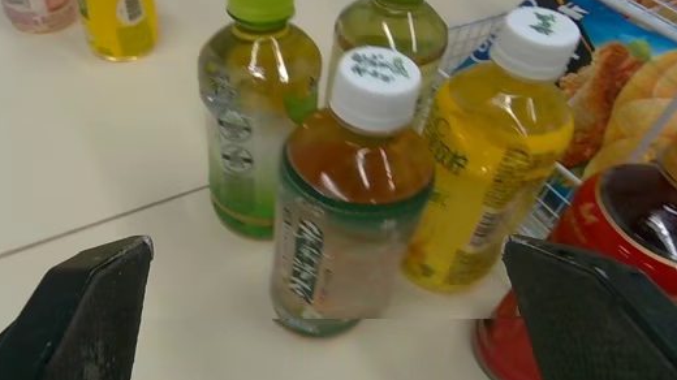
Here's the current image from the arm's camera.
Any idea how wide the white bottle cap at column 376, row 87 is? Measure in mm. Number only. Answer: 29
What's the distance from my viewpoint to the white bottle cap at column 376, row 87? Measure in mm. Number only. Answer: 173
